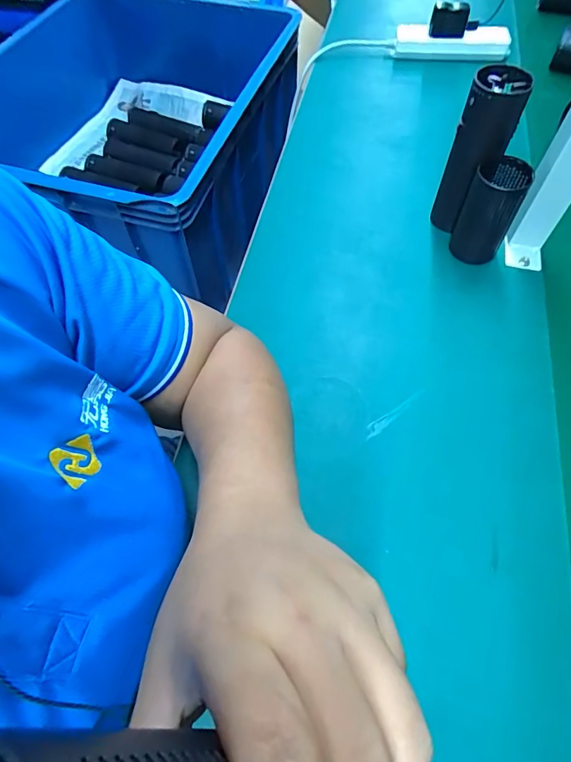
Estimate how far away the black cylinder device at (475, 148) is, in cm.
47.4
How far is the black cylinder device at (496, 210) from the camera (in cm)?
47.9
